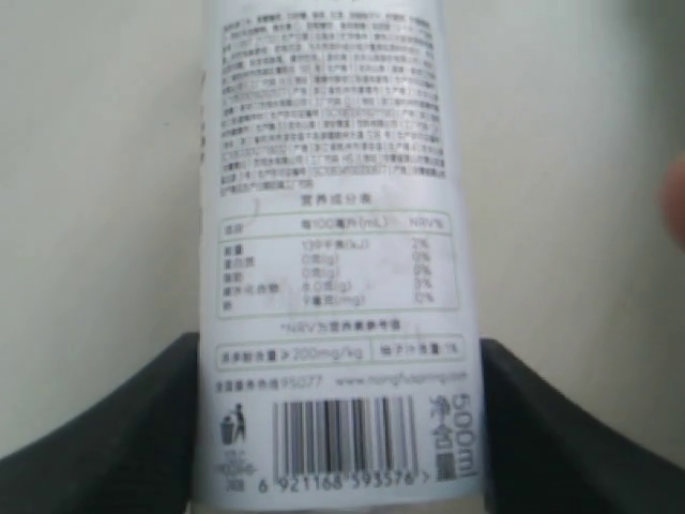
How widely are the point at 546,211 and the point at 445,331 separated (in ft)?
0.30

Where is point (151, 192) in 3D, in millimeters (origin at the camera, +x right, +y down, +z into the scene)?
(-67, -14, 186)

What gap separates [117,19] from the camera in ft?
0.67

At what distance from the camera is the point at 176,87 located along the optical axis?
19.7 cm

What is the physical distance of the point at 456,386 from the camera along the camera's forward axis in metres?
0.10

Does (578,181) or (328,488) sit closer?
(328,488)

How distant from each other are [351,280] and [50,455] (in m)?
0.06

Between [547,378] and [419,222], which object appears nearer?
[419,222]

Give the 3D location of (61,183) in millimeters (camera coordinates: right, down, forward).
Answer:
(-99, -18, 189)

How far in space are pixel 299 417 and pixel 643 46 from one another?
0.597 ft

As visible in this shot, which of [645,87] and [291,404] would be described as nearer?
[291,404]

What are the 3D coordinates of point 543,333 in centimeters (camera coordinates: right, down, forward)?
(6.4, 3.2, 16.9)

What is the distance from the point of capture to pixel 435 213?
0.11 m

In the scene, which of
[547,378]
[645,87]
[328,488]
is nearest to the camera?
[328,488]

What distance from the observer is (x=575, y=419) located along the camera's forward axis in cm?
8.4

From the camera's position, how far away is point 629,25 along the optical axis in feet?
0.64

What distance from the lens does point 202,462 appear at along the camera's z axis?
10.0 centimetres

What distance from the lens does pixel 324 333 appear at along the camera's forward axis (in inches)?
3.94

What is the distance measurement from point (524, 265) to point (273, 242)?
10.2 cm

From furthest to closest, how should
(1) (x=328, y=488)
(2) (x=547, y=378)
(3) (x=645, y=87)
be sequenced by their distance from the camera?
(3) (x=645, y=87)
(2) (x=547, y=378)
(1) (x=328, y=488)

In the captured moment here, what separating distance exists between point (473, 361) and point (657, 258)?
4.09 inches

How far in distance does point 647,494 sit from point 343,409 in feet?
0.16

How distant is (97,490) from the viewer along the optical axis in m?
0.06
